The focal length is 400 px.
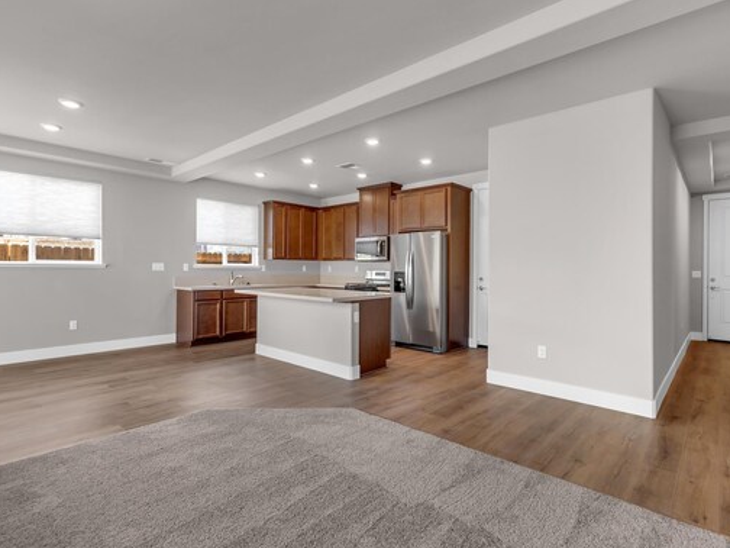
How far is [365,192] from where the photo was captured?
715 centimetres

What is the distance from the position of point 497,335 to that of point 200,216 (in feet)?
17.0

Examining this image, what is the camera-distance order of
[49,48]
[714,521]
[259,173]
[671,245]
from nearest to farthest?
[714,521] → [49,48] → [671,245] → [259,173]

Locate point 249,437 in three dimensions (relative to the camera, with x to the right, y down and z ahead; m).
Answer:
(-0.81, 1.14, 2.81)

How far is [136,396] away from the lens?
12.1 feet

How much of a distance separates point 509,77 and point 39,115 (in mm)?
4462

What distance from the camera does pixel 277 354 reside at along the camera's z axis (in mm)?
5278

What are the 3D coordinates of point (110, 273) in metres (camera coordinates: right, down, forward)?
(-3.67, -0.01, 5.70)

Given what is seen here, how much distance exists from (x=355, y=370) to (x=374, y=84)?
2.83m

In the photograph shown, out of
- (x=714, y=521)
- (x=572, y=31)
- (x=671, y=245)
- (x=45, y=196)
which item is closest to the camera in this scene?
(x=714, y=521)

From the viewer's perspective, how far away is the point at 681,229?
562 cm

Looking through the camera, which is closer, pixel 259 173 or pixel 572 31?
pixel 572 31

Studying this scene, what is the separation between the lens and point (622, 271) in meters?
3.39

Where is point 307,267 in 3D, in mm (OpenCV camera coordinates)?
(-1225, -139, 8493)

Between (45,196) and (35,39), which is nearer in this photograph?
(35,39)

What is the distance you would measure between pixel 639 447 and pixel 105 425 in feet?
12.5

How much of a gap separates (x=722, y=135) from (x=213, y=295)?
6.54 metres

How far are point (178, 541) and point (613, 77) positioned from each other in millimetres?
4007

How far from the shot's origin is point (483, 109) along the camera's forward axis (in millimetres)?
3733

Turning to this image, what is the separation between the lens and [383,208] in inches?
271

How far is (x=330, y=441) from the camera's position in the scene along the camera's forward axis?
2.77m

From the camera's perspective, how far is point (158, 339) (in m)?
6.22

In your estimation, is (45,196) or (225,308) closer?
(45,196)
